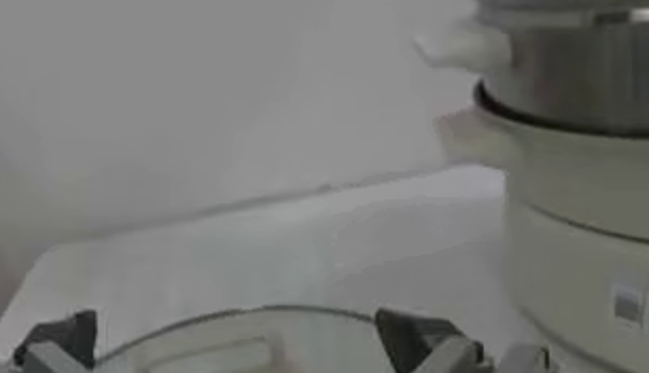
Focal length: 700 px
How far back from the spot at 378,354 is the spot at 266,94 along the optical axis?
28.8cm
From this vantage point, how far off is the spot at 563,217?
42.2cm
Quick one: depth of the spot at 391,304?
54.2cm
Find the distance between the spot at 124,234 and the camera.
77.8cm
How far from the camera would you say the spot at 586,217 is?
40.7cm
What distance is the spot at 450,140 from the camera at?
47.0cm
